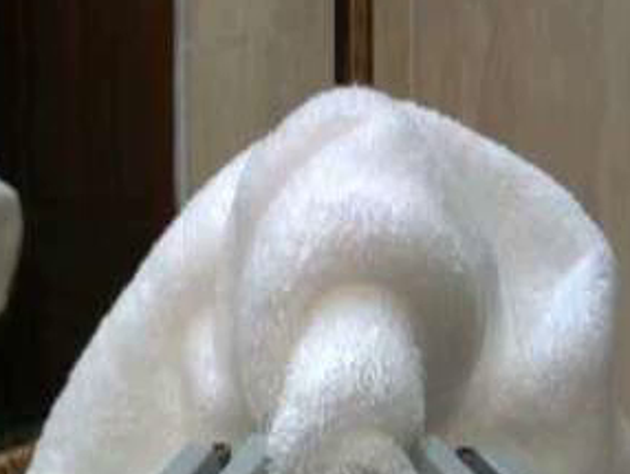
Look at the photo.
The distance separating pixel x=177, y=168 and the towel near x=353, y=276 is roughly 702 mm.
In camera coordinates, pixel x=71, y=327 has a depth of 1062 mm.
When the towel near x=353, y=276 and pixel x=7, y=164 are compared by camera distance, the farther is pixel x=7, y=164.
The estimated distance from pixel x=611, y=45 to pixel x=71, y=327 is 803 mm.
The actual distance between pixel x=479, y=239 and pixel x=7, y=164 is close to 1144 mm.
